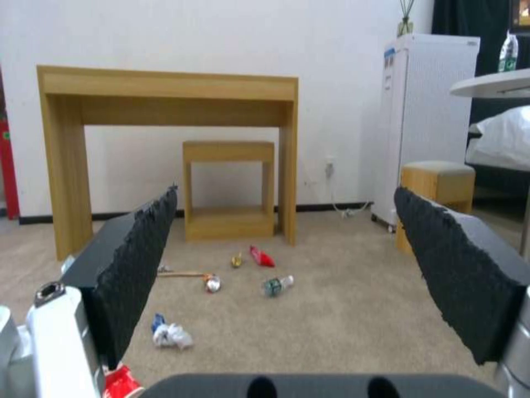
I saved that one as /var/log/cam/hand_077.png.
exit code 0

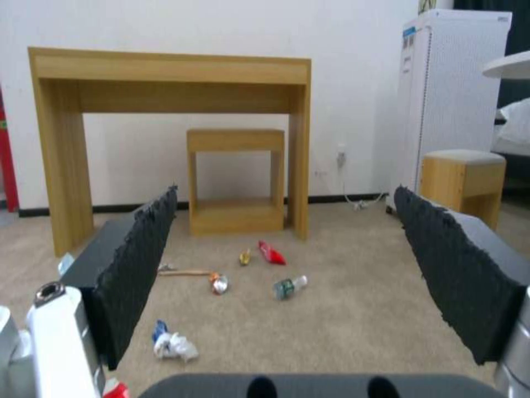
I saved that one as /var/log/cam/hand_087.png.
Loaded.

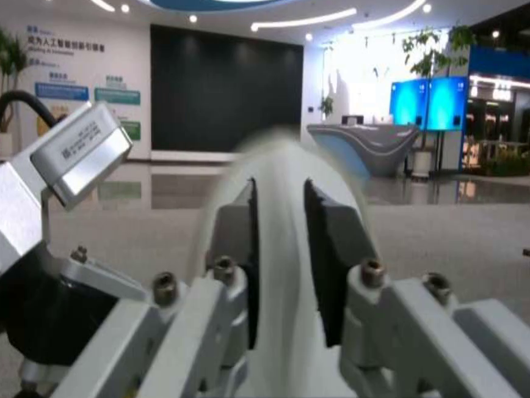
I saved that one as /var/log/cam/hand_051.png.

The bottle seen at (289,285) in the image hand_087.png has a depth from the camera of 1.06 meters.
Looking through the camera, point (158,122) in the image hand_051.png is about 5.30 meters away.
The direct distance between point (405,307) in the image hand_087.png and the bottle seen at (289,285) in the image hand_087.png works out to 0.46 meters.
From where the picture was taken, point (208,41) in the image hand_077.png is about 2.00 meters away.
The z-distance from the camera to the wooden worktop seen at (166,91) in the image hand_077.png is 1.44 meters.
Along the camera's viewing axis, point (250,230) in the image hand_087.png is 1.67 meters out.
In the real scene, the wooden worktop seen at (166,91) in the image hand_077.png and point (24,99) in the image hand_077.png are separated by 1.20 meters, point to point.
